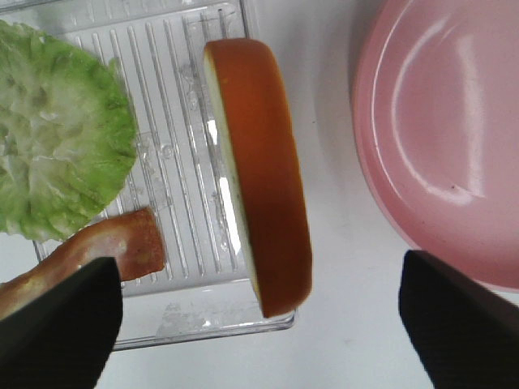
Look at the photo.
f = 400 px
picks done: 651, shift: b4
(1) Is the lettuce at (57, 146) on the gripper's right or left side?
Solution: left
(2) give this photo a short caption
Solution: sandwich-style food pieces on a tray next to a dish.
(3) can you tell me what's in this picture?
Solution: a ridged, pale tray holds a frilly green lettuce leaf, a brown strip and a brown-topped slice, with a pink dish beside it and dark gripper tips at the bottom.
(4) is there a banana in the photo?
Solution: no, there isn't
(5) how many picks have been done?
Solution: 651 picks
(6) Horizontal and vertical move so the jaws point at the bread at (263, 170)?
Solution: right 0.2 centimetres, up 3.4 centimetres
